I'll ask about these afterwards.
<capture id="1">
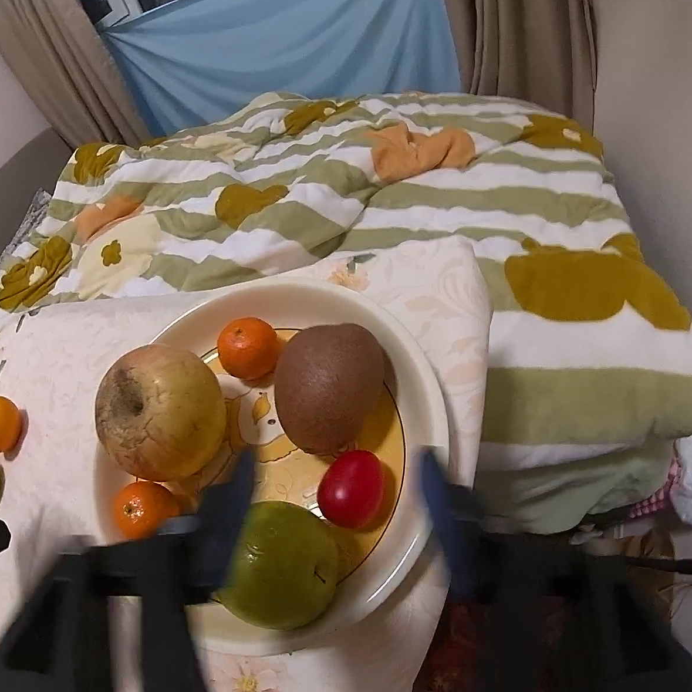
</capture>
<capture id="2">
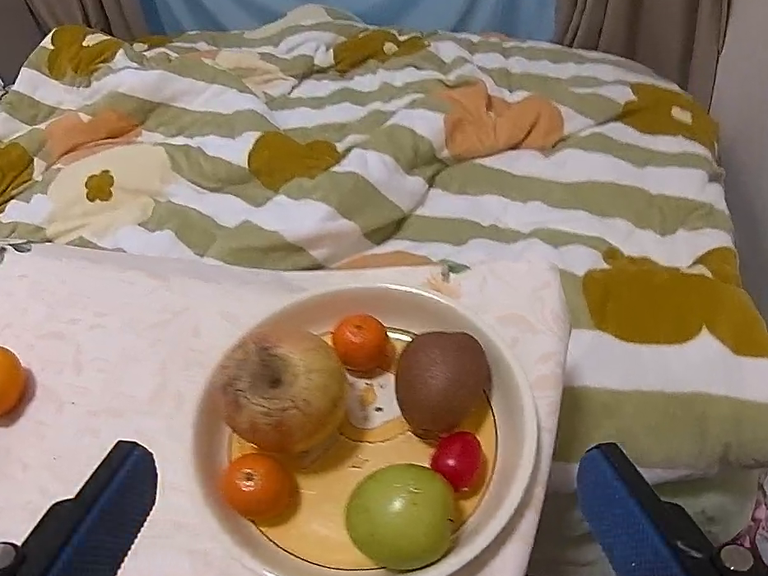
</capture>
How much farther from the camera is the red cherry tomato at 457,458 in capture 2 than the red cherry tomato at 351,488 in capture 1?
0.116 m
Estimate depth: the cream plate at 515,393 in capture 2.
Around 0.276 m
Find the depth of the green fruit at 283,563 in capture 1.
Around 0.108 m
